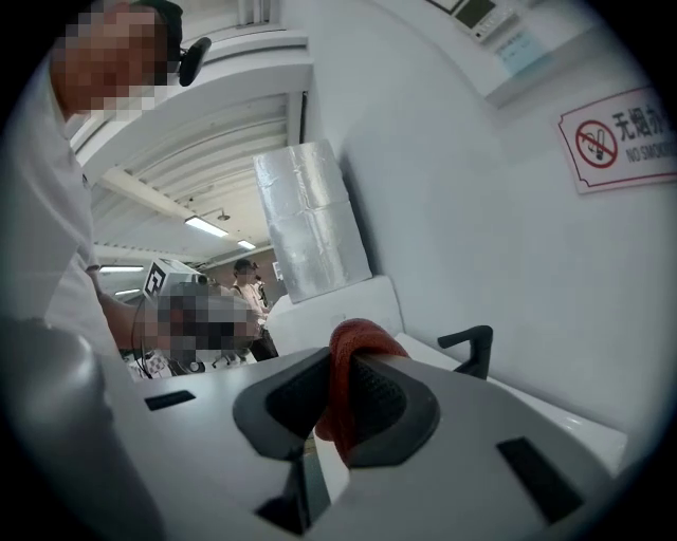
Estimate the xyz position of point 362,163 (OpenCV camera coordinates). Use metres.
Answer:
(0.100, -0.435, 0.591)

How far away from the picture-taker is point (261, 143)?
4.806 feet

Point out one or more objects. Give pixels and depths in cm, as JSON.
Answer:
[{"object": "cloth", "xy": [357, 340], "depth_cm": 9.6}]

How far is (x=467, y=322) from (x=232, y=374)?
1.570 feet

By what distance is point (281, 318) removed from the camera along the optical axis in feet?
1.752

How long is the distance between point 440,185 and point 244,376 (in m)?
0.461

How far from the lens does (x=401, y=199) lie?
0.461 meters

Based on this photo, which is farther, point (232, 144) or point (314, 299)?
point (232, 144)

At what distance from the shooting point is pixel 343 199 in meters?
0.648

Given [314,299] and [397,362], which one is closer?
[397,362]

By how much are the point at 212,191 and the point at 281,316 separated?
8.443 feet

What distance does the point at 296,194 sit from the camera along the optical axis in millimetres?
617

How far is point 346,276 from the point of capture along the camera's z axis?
0.654 metres

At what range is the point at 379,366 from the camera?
0.249 ft

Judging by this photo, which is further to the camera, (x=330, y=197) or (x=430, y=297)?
(x=330, y=197)

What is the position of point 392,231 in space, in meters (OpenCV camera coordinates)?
(0.196, -0.130, 0.549)

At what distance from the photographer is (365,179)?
609 mm

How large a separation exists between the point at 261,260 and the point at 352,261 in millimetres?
3978
